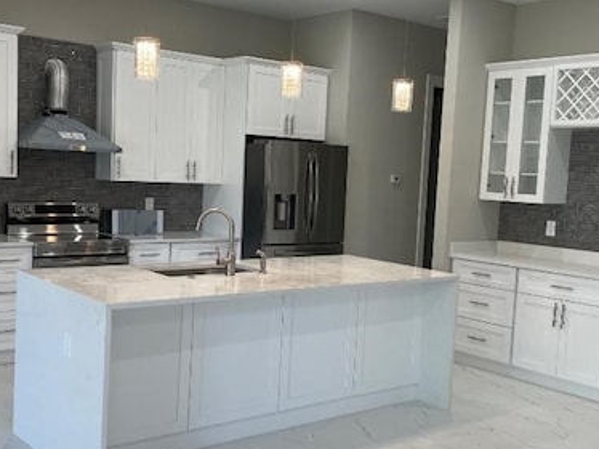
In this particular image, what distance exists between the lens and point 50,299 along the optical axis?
12.0 feet

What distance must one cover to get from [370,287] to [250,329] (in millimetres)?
759

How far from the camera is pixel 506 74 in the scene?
6.11 m

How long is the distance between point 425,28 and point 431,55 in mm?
263

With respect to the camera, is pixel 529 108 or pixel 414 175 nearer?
pixel 529 108

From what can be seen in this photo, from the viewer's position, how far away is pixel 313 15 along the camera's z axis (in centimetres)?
726

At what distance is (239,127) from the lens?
658 centimetres

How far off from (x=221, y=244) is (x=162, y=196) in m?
0.76

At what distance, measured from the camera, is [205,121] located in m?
6.66

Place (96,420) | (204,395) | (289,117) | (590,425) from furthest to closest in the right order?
(289,117), (590,425), (204,395), (96,420)

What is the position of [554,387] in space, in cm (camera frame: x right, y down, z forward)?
(181, 115, 549)

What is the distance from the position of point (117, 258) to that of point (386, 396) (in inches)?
91.8

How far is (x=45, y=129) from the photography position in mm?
5676

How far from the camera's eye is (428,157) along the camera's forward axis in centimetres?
761

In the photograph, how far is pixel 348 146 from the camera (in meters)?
6.95

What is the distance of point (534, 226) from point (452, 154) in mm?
928

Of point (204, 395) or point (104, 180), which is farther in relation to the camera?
point (104, 180)

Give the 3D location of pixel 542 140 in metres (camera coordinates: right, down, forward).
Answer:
(1.82, -0.63, 5.88)

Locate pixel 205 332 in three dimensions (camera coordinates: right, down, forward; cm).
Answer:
(-47, 54, 390)

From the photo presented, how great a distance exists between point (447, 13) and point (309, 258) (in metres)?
2.99

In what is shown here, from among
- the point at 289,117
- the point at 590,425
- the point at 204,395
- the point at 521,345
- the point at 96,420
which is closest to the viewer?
the point at 96,420

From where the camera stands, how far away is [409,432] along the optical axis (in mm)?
4428

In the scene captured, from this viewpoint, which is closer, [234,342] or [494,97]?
[234,342]
